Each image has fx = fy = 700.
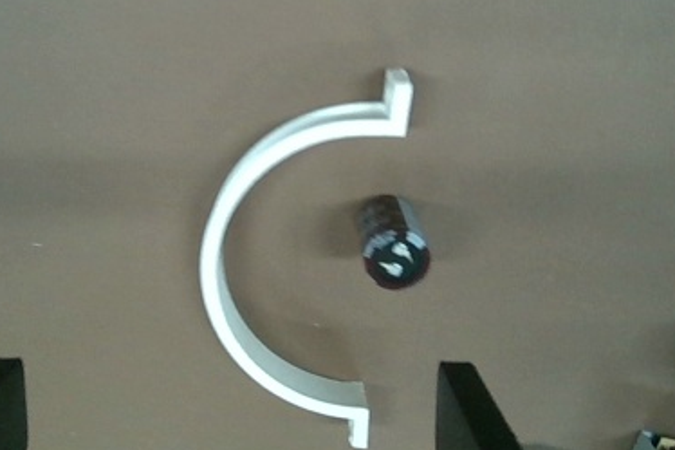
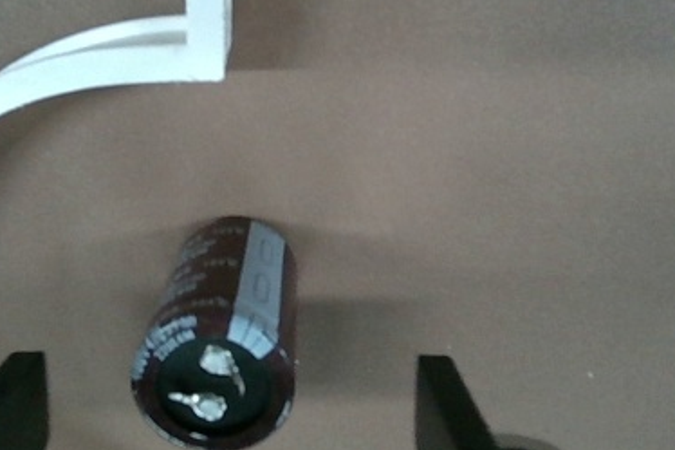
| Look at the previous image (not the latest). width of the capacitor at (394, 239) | 28 mm |
